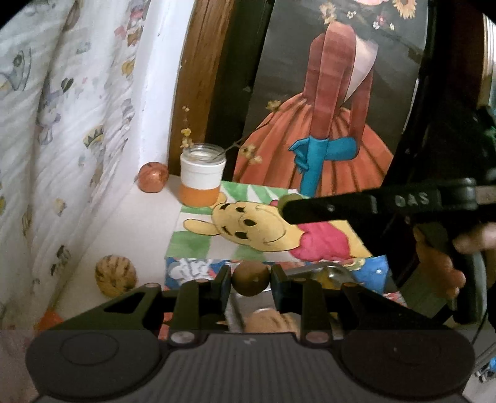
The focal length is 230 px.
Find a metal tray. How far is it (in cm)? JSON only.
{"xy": [329, 273], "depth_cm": 30.4}
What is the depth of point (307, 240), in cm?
42.9
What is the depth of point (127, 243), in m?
0.312
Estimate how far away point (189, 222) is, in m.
0.395
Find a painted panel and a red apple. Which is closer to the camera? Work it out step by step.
Painted panel: pixel (332, 108), depth ≈ 66.4 cm
Red apple: pixel (152, 177), depth ≈ 42.0 cm
Comparison: 42.0 < 66.4
Answer: red apple
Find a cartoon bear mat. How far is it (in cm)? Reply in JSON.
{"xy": [263, 229], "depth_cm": 42.6}
